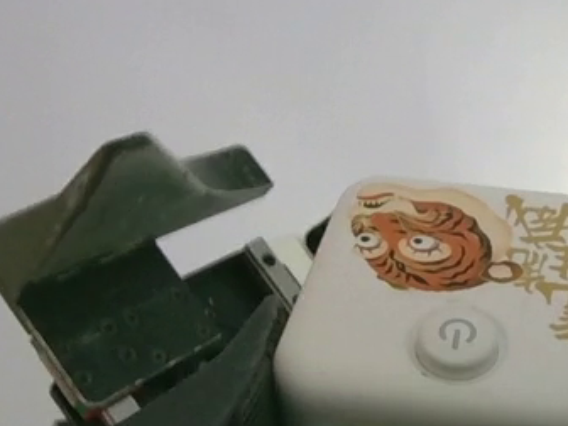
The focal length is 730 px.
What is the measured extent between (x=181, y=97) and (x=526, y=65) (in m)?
0.39

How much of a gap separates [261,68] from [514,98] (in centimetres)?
30.9

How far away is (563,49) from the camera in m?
0.83

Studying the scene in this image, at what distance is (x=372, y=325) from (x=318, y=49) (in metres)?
0.64

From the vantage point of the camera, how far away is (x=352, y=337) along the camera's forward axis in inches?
4.38

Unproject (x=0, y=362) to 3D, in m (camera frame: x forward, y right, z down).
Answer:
(0.732, -0.245, 0.134)

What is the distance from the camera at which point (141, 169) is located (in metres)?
0.21

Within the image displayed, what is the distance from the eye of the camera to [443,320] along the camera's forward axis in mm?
108

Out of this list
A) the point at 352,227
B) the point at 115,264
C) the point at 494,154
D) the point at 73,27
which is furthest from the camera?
the point at 494,154

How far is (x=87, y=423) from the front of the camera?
24.0 centimetres

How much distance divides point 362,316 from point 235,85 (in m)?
0.62

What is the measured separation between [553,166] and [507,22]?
20.3 centimetres

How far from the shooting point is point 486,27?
0.78 meters

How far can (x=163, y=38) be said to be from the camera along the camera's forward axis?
0.68 meters

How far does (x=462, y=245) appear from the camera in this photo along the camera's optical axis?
0.12m

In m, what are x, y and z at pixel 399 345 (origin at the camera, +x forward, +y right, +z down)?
(0.109, 0.017, 0.020)

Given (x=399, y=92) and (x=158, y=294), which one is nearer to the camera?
(x=158, y=294)

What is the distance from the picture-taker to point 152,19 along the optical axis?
2.211 ft

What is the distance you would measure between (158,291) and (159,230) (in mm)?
21

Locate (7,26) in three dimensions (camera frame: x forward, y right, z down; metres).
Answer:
(0.644, -0.211, -0.148)

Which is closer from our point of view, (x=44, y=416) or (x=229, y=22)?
(x=229, y=22)

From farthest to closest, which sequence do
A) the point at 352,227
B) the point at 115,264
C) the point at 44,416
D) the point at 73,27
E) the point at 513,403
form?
the point at 44,416
the point at 73,27
the point at 115,264
the point at 352,227
the point at 513,403

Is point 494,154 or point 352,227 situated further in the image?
point 494,154
